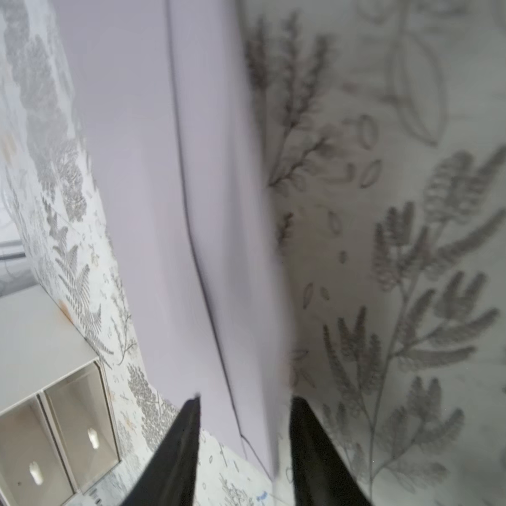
Laterally, the lavender envelope at (x=128, y=176) lies away from the gripper tips by 5.8 cm left.
For the fingertips to be even with the lavender envelope at (x=128, y=176), the arm must advance 7.7 cm.
As shown by the wrist cam, the gripper reaches the lavender envelope at (x=128, y=176) in aim by moving up.
